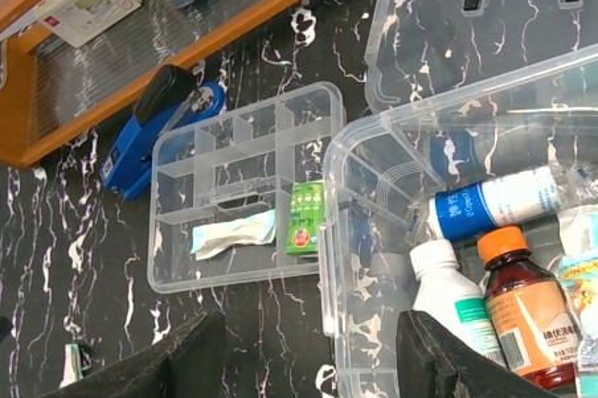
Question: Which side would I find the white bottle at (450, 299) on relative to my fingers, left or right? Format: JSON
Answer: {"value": "right"}

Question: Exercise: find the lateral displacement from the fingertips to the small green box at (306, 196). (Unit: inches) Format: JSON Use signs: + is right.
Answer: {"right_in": -0.5}

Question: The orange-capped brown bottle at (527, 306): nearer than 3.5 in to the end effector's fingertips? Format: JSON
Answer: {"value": false}

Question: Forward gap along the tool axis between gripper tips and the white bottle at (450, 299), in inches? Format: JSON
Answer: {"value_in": 4.1}

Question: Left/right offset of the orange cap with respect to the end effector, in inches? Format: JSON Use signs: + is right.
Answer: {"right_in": 4.5}

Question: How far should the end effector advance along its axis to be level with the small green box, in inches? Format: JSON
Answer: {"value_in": 8.6}

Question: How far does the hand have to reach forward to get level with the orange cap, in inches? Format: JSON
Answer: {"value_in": 5.1}

